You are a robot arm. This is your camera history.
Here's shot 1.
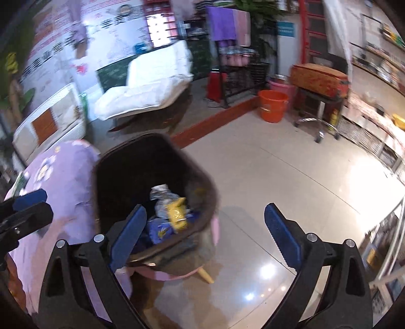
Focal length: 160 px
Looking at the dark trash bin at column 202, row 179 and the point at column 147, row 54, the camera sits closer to the dark trash bin at column 202, row 179.
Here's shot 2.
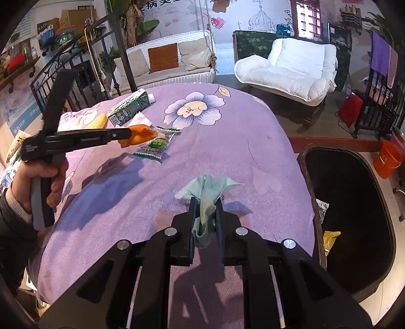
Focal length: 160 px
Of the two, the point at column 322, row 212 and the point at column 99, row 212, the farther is the point at column 322, row 212.
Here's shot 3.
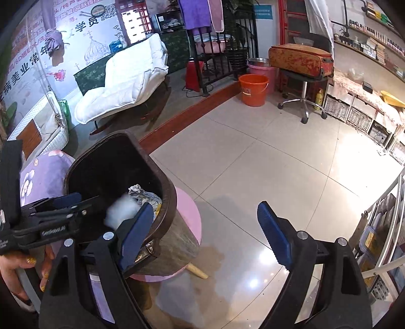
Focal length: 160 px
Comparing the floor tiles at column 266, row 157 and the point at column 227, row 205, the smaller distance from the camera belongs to the point at column 227, row 205.
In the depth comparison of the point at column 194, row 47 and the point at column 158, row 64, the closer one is the point at column 194, row 47.
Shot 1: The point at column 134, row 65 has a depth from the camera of 1.51 metres.
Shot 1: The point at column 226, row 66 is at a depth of 1.23 metres.
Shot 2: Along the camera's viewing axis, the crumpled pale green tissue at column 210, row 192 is 0.12 metres out.
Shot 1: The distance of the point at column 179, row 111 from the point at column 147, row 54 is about 0.94 metres.
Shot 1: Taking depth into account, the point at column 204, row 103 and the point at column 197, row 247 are 1.61 metres apart.
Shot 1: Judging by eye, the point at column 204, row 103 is 1.60 metres from the camera.
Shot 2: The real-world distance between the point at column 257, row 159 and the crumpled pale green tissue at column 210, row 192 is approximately 0.11 metres.
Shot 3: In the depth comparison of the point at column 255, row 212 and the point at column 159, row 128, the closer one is the point at column 255, row 212.
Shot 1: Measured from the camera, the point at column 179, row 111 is 1.43 metres away.
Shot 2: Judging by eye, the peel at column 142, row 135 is 0.24 metres from the camera.
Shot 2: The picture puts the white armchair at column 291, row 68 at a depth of 1.20 metres.
